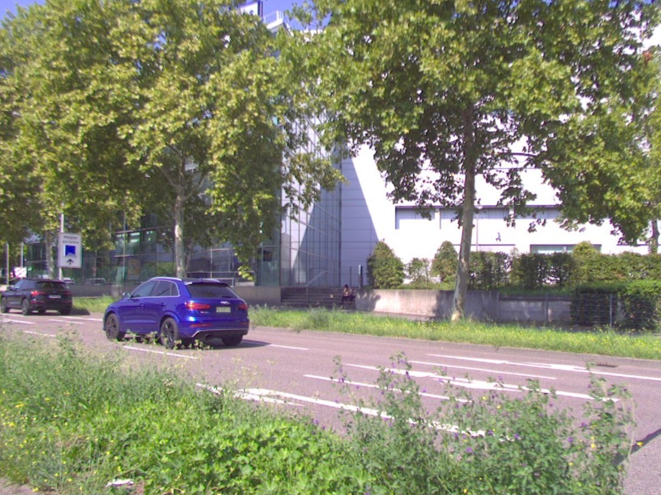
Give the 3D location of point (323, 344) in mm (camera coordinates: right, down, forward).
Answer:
(-161, 2442, 15033)

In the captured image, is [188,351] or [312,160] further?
[312,160]

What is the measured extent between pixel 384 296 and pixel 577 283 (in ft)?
30.8

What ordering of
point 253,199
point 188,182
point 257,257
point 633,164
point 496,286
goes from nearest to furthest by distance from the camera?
point 633,164, point 253,199, point 257,257, point 496,286, point 188,182

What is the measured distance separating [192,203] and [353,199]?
100ft

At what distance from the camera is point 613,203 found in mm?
15777

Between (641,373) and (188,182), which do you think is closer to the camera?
(641,373)

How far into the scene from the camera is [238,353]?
1242 cm

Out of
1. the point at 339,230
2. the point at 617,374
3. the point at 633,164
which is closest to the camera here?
the point at 617,374

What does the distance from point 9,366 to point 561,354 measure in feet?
33.3

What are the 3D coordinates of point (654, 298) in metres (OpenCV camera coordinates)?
(11.83, 1.82, 20.35)

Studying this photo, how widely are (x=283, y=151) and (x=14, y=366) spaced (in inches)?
849

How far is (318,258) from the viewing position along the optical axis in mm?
48239

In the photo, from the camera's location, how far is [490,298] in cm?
2536

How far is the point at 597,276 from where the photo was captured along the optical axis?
25.8 m

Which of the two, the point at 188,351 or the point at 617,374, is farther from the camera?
the point at 188,351

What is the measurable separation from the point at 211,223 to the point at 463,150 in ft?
56.9

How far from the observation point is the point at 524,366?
10.7m

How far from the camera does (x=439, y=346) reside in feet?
47.1

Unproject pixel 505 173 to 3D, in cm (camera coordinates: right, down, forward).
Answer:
(495, -203, 1610)

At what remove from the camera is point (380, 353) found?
12.7m

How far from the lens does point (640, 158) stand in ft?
47.7

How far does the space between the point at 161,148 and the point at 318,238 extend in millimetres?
27201
